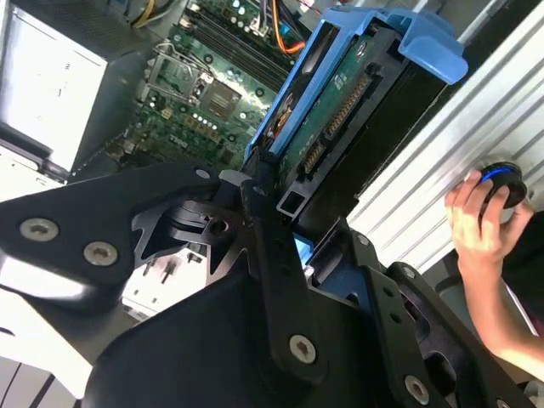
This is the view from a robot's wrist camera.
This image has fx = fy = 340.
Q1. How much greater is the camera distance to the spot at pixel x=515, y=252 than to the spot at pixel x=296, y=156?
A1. 61.4 cm

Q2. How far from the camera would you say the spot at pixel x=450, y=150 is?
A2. 47.9 cm

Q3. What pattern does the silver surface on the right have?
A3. It has long parallel grooves running diagonally.

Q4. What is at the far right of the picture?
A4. It is a person's hand and forearm, with the fingers on a round black knob.

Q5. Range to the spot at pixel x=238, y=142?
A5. 47.2 cm

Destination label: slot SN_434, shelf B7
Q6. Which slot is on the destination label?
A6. Slot SN_434

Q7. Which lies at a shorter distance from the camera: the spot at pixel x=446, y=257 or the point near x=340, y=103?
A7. the point near x=340, y=103

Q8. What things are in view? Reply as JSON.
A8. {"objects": ["black robot gripper", "green circuit board", "blue plastic bracket", "hand", "black knob", "silver metal surface", "cables"]}

